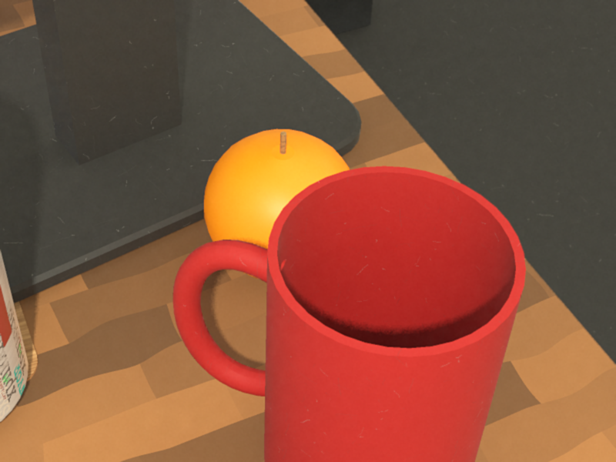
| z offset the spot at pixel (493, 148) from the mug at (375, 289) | 1543 mm |
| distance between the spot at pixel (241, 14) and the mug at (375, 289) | 247 mm |
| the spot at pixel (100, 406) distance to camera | 421 mm |
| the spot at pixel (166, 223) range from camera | 478 mm |
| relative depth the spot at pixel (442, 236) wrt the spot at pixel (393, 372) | 61 mm |
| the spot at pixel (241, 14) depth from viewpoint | 590 mm |
